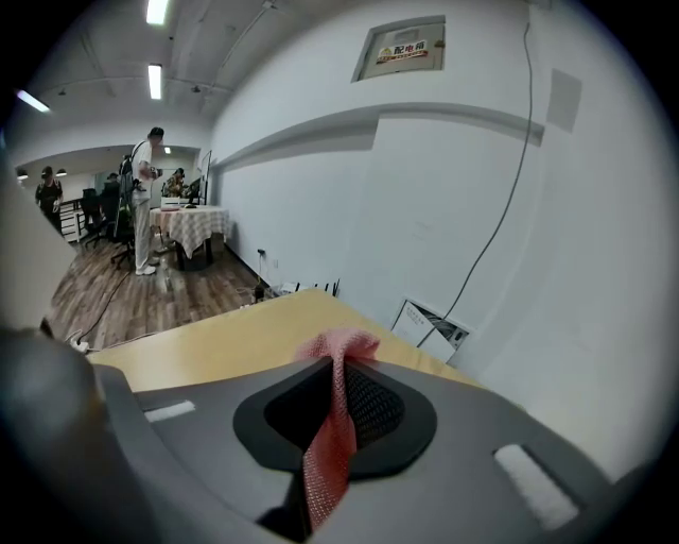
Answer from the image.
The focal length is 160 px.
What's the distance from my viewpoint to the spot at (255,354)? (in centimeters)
21.9 centimeters.
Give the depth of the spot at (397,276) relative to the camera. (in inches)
It's about 26.0 inches away.
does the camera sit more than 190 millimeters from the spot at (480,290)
yes
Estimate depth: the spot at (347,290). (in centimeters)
Roughly 84.6 centimeters from the viewpoint.
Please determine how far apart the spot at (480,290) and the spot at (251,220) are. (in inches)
That's roughly 78.6 inches.
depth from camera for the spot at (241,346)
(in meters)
It's about 0.223 meters away.
